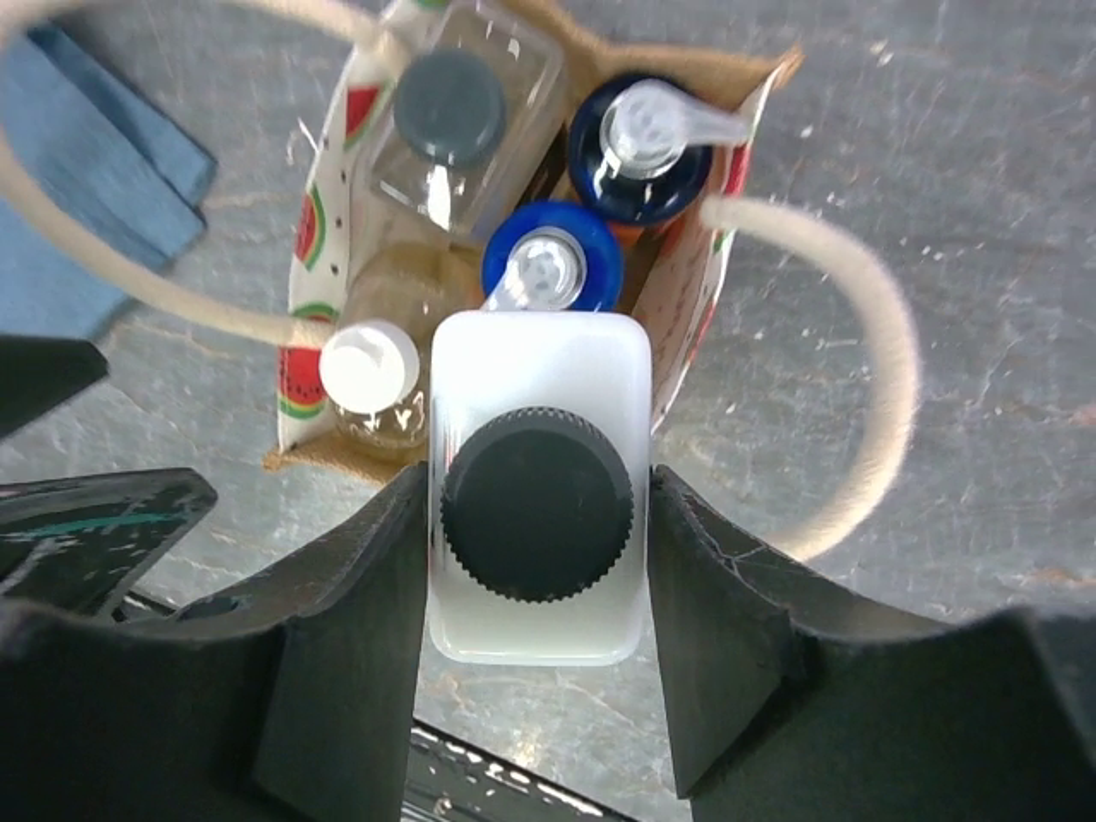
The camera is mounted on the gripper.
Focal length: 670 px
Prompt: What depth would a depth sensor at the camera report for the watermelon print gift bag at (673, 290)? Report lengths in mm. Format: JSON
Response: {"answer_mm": 318}

